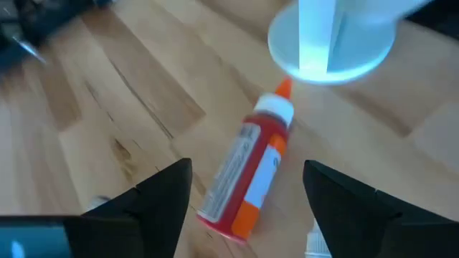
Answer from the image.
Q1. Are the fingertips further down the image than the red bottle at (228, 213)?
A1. No.

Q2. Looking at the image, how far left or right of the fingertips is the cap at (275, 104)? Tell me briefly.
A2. Maybe 20 millimeters right.

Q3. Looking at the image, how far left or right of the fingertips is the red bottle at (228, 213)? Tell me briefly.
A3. Maybe 12 millimeters left.

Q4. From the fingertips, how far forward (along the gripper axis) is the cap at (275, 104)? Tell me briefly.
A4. 61 millimeters in the pointing direction.

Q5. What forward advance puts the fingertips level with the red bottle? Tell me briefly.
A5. 10 millimeters.

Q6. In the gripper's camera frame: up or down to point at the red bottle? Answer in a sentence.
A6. Shift down.

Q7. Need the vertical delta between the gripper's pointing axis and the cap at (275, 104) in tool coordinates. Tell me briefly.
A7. Estimate: 18 millimeters up.

